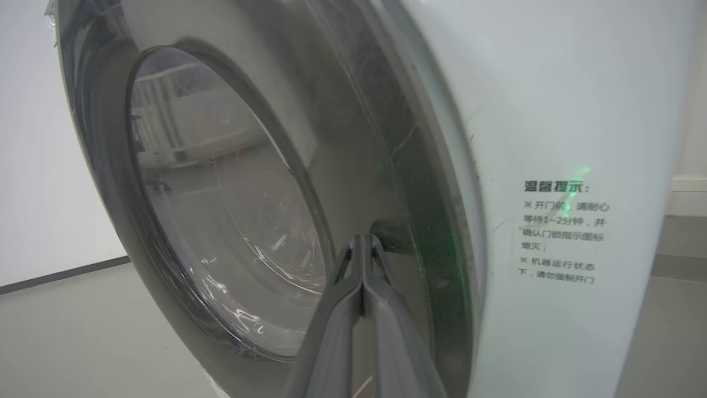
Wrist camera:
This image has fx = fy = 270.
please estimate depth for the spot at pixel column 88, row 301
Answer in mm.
1048
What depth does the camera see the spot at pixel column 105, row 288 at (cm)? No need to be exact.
111
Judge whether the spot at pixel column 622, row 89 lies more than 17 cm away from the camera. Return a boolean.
false
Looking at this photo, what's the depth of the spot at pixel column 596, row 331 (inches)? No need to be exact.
4
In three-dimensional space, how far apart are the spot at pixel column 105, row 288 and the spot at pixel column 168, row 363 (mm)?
680
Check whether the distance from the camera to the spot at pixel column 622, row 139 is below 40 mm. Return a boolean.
false
